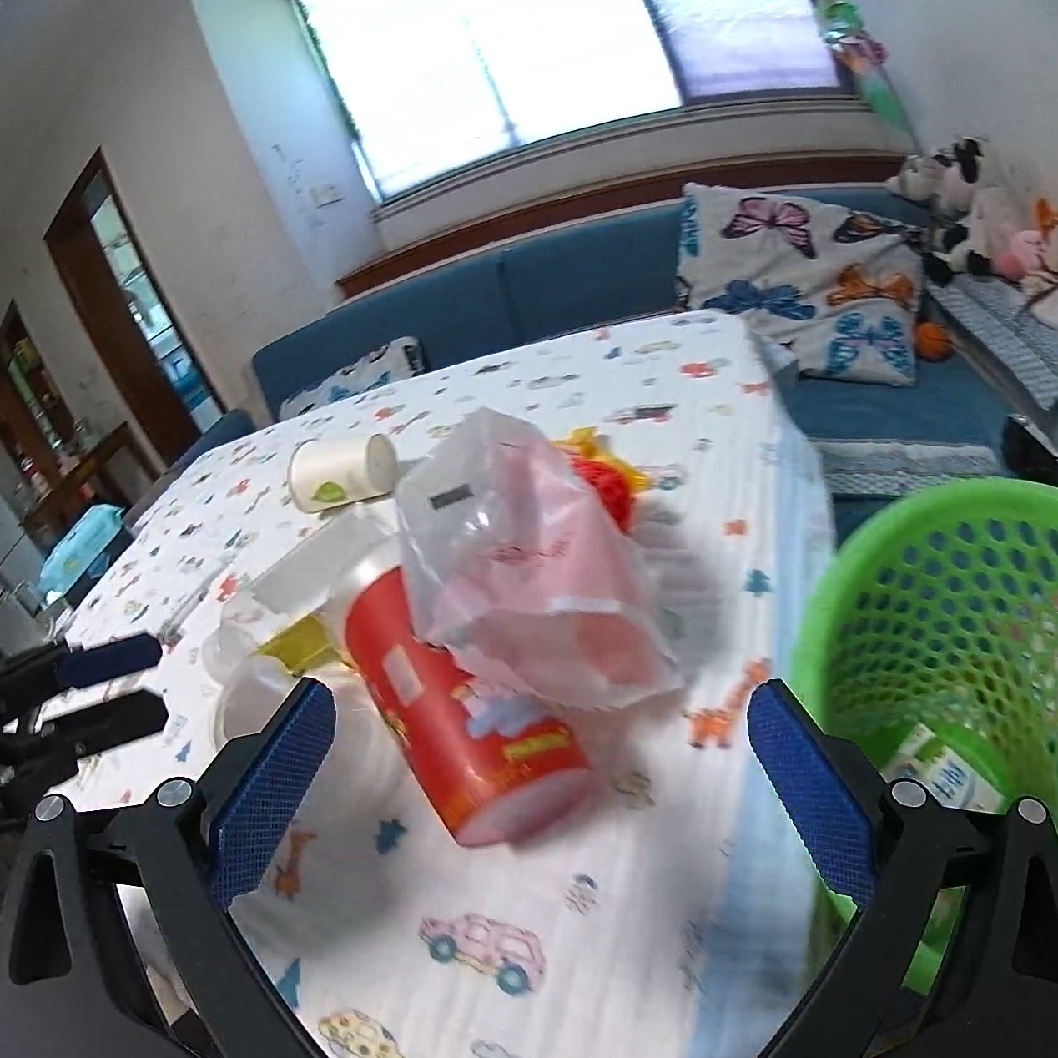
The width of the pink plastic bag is 7.1 centimetres.
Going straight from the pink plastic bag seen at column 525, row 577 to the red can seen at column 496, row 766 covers 6.3 centimetres.
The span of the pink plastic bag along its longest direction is 11.6 centimetres.
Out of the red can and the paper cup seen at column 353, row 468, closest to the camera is the red can.
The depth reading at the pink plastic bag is 17.1 centimetres.
